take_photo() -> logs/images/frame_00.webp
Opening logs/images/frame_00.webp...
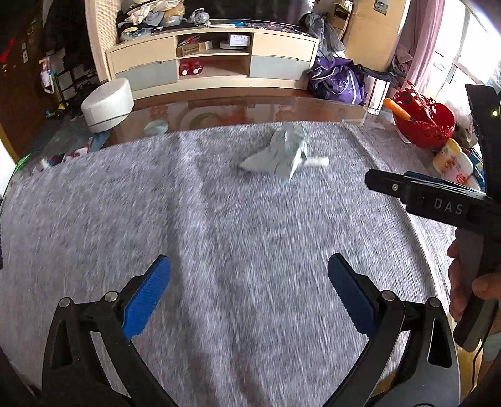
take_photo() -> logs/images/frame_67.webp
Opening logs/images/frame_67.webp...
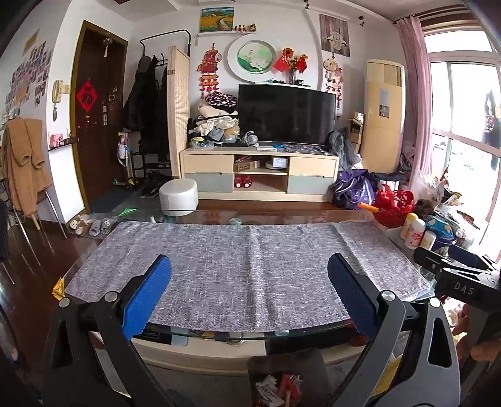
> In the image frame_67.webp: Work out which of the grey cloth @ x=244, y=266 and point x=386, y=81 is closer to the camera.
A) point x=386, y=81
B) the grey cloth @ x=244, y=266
B
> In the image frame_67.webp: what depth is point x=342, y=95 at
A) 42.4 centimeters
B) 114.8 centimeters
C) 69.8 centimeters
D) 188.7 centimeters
D
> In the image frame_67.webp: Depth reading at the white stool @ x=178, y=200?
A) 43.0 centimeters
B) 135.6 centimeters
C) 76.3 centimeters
B
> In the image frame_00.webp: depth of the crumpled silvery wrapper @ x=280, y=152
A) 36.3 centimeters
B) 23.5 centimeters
B
